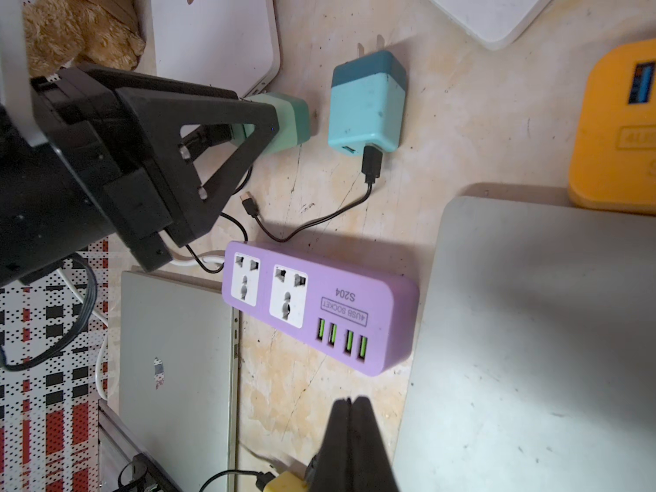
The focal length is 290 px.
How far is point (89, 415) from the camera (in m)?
0.56
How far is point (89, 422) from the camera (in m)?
0.56
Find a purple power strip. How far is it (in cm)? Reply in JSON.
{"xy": [344, 307], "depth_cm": 16.7}
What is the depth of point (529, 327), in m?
0.13
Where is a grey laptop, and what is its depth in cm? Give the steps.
Position in the image: (179, 353)
Edges: (176, 484), (181, 283)
Span in pixels = √((181 − 176)² + (484 − 283)²) = 201 px
Real span ≈ 21.7 cm
Distance = focal length × real span / span in pixels = 290 × 21.7 / 201 = 31.3 cm
